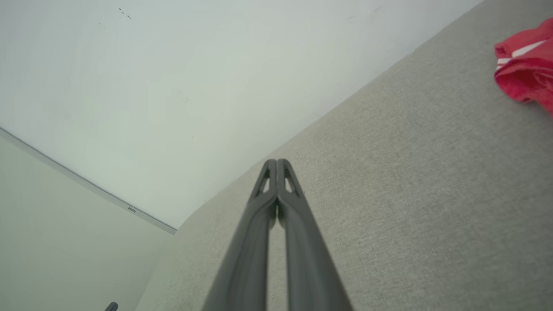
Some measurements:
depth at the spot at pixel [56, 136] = 0.835 metres
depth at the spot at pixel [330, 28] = 0.510 metres
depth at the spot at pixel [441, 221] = 0.170 metres
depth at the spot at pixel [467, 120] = 0.205 metres
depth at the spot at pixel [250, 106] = 0.649 metres
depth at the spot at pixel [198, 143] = 0.755 metres
